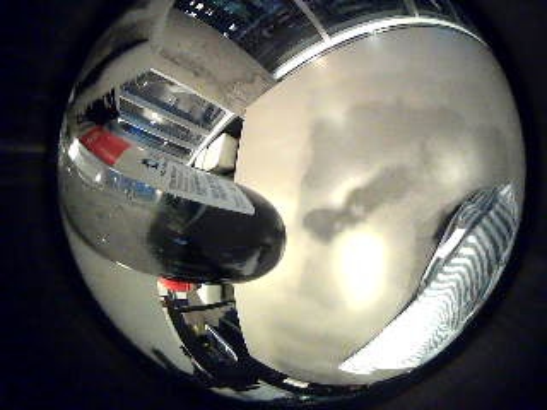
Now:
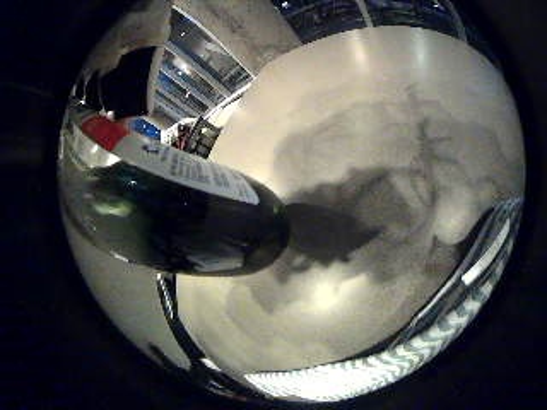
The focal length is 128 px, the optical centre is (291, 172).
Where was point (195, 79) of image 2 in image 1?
[169, 126]
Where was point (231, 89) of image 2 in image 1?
[207, 127]
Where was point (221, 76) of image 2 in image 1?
[191, 115]
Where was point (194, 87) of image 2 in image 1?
[170, 134]
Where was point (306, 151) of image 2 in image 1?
[330, 204]
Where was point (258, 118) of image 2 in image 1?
[273, 177]
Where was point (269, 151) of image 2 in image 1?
[299, 207]
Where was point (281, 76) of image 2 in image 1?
[272, 126]
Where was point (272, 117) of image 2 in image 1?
[286, 175]
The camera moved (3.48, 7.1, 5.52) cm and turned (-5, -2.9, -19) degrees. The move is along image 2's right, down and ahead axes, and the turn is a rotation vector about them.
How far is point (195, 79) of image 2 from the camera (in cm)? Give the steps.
Match in image 1: (169, 126)
Lens distortion: too large to triangulate
Estimated depth ≈ 219.3 cm
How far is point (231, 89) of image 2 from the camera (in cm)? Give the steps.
Match in image 1: (207, 127)
Lens distortion: too large to triangulate
Estimated depth ≈ 229.7 cm
